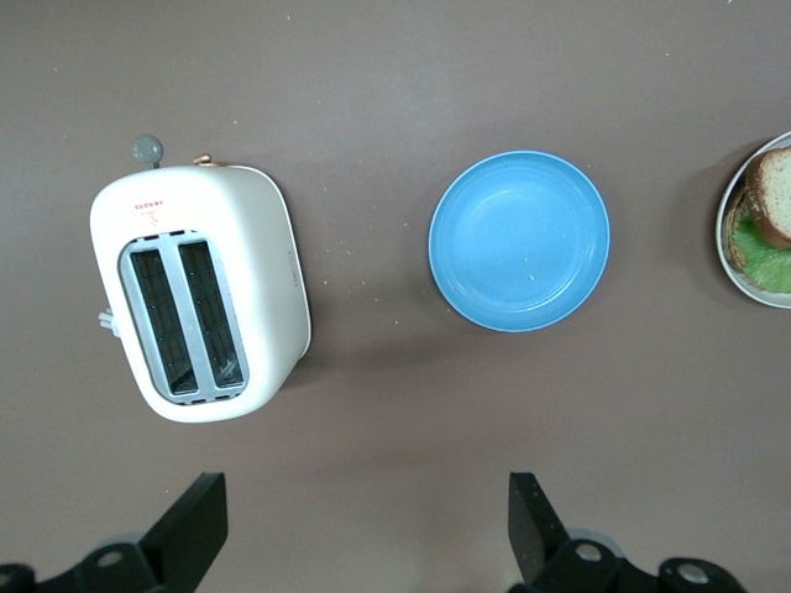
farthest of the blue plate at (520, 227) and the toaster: the blue plate
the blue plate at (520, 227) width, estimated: 7.8 inches
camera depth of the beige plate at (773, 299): 21.0 inches
